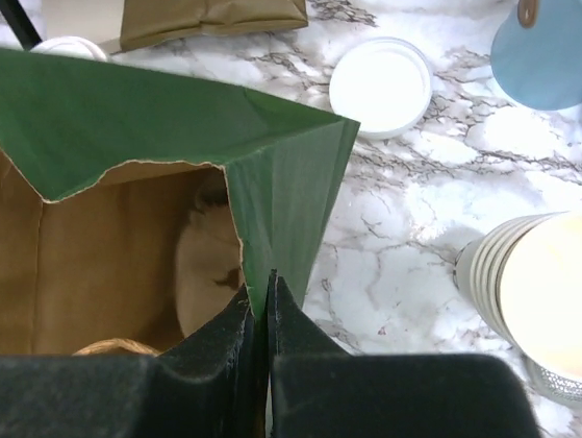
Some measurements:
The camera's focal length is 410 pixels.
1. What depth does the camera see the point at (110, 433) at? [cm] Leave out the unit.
3.1
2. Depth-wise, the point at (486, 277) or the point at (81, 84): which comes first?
point at (81, 84)
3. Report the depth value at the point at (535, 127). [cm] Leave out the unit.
38.4
